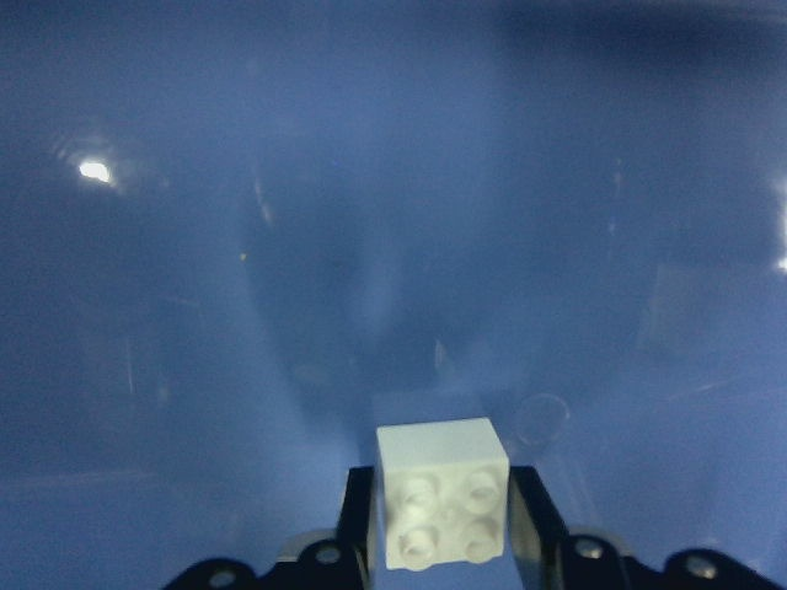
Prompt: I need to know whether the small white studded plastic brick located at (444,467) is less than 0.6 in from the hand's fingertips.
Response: No

